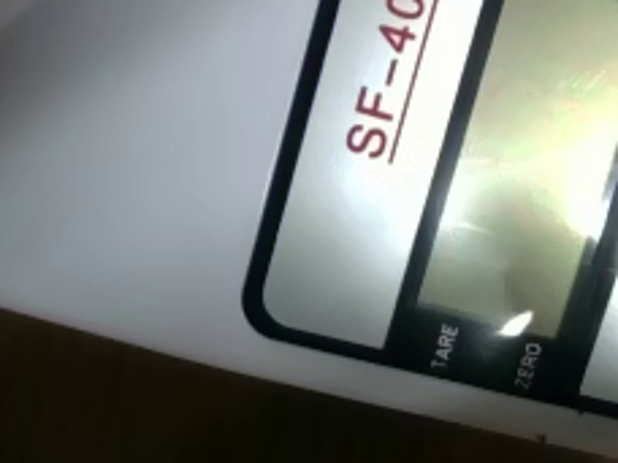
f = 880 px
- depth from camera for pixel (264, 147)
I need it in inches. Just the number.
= 3.9
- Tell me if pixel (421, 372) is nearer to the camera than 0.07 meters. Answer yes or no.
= no
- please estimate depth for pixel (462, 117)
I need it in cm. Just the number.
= 9.9
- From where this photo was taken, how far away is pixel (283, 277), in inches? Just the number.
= 4.0
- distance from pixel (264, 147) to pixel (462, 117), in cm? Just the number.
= 2.2
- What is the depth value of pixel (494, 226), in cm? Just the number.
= 10.1
